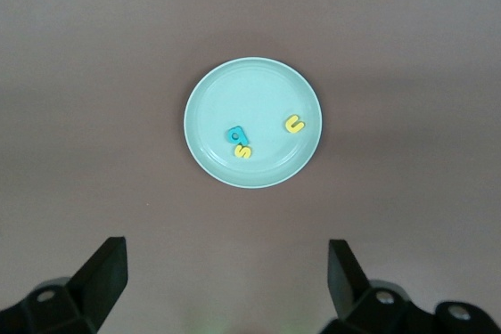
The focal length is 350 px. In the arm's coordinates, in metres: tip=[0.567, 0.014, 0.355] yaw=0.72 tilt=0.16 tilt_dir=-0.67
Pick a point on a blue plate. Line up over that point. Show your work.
Blue plate: at (252, 93)
Going straight down, the gripper lands at: (236, 97)
Error right in the image: about 0.025 m
Error up in the image: about 0.004 m
Image right, in the arm's axes = (cos(yaw), sin(yaw)) = (cos(0.72), sin(0.72)) = (0.752, 0.659)
Image up, in the arm's axes = (-sin(yaw), cos(yaw)) = (-0.659, 0.752)
Move = error right * image right + error up * image up = 0.025 * (0.752, 0.659) + 0.004 * (-0.659, 0.752) = (0.016, 0.019) m
Target = tip + move = (0.567, 0.014) + (0.016, 0.019) = (0.583, 0.033) m
Distance to move = sqrt(0.016^2 + 0.019^2) = 0.025 m
Lined up before moving (within 0.02 m)? 0.025 >= 0.02, so no
